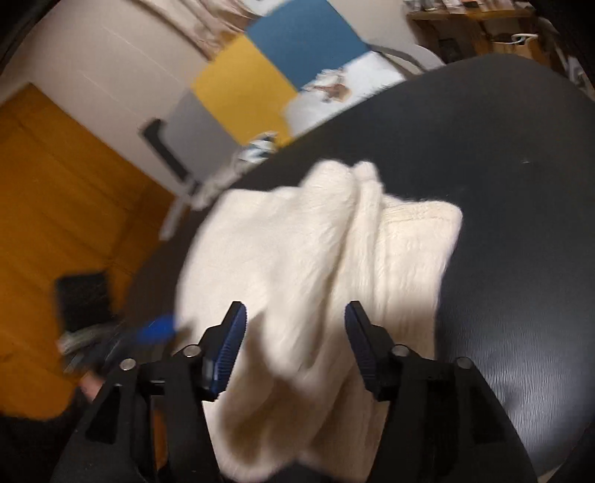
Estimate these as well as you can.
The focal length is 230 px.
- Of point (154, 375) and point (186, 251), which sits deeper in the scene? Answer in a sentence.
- For point (154, 375) versus point (186, 251), the deeper object is point (186, 251).
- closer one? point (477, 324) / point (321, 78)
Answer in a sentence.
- Comparing how far point (477, 324) and point (321, 78) are from the camera, the nearer is point (477, 324).
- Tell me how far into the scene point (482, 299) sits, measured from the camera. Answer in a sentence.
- Seen from the camera, point (482, 299) lies at a depth of 11.7 cm.
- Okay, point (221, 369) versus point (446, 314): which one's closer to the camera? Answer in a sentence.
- Between point (221, 369) and point (446, 314), the one more in the foreground is point (221, 369).
